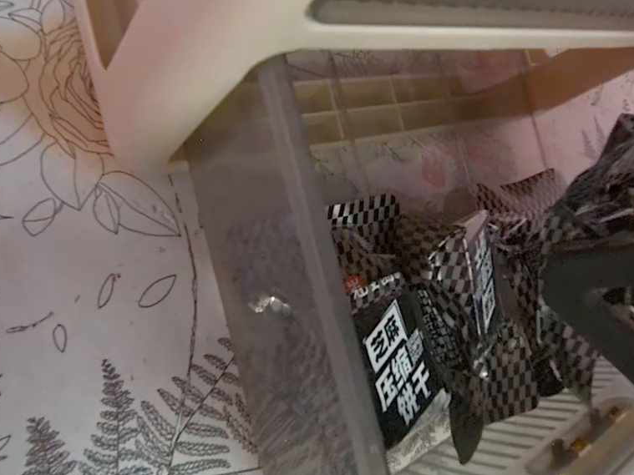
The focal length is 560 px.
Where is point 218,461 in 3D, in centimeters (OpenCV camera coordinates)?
(-2.5, 5.6, 16.0)

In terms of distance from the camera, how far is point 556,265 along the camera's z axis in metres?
0.143

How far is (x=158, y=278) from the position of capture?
0.162 meters

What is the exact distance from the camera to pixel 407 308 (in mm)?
167

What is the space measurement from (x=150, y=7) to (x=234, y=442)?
10.9cm

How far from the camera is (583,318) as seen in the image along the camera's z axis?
0.143 meters

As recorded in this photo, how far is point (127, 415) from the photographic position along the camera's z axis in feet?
0.498

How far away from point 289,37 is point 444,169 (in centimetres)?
13.3

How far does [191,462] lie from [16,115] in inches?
3.79

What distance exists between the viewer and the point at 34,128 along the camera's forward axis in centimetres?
15.5

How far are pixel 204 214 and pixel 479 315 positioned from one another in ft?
0.284

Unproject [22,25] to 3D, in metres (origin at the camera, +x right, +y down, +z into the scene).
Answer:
(-0.078, -0.054, 0.158)

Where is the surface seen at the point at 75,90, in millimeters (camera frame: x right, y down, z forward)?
(-65, -39, 162)

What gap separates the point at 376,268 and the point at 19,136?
0.103 meters

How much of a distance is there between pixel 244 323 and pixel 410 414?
0.180 feet

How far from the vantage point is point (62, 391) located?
14.6cm

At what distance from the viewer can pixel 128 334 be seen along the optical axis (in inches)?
6.14

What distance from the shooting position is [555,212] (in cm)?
15.9
